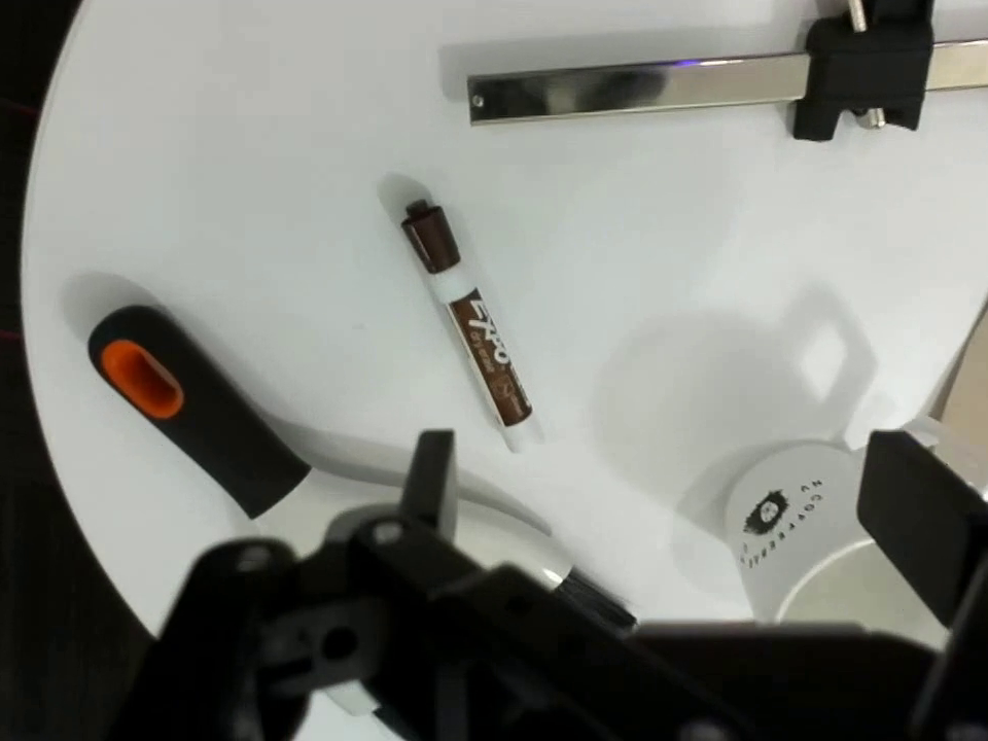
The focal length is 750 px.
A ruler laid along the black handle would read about 10.3 centimeters.
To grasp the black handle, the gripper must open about 3.3 centimeters.
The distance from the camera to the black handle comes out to 31.5 centimeters.
